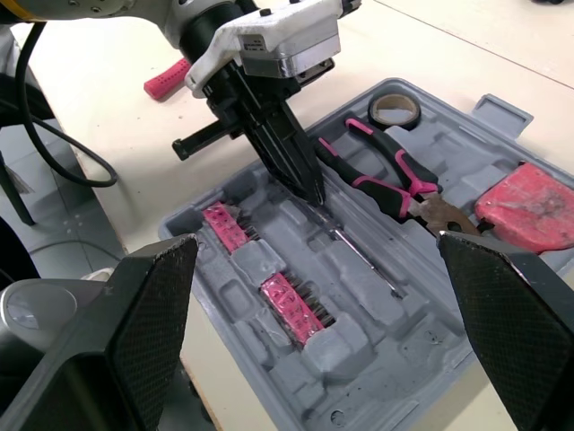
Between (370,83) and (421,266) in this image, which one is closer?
(421,266)

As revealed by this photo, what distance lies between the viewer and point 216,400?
20.4 cm

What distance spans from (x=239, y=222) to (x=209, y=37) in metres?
0.12

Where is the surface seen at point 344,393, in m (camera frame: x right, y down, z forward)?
(0.031, 0.097, 0.189)

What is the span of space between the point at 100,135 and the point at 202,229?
0.19m

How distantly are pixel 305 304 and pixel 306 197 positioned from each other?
0.08 metres

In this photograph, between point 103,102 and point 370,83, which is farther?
point 103,102

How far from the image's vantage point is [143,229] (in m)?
0.28

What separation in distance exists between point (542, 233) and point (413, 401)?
131 millimetres

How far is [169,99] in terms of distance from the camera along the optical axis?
0.37 meters

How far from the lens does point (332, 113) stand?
30.0 centimetres

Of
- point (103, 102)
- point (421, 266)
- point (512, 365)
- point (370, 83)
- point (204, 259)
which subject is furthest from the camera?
point (103, 102)

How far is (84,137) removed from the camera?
0.36 metres

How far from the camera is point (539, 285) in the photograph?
0.07 meters

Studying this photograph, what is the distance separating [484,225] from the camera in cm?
23.1

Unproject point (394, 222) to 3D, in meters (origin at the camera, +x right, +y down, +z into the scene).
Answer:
(0.073, 0.004, 0.239)

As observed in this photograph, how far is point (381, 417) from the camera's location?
0.579 feet

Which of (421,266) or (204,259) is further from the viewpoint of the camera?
(204,259)

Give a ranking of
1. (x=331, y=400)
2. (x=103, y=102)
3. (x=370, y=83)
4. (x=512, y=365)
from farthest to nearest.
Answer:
1. (x=103, y=102)
2. (x=370, y=83)
3. (x=331, y=400)
4. (x=512, y=365)

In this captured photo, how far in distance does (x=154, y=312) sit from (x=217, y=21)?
0.20 metres

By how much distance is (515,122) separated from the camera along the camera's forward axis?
0.26 meters

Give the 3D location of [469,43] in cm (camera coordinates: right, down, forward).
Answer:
(18.9, -18.0, 35.8)

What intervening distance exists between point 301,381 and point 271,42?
17.7cm
